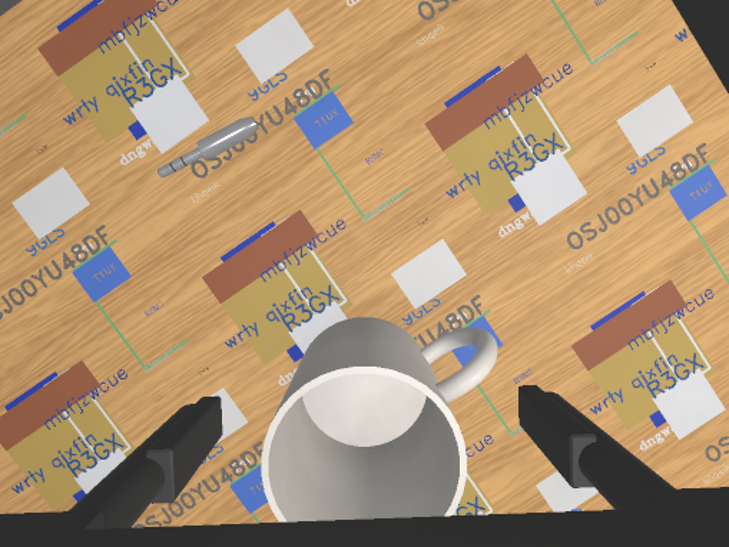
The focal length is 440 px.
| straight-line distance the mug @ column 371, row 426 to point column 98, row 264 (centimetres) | 20.3 |
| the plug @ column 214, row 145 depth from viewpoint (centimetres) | 25.9 |
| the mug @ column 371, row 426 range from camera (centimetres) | 28.6 |
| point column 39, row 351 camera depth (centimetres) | 28.5 |
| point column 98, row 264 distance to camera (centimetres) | 27.9 |
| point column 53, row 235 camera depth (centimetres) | 27.7 |
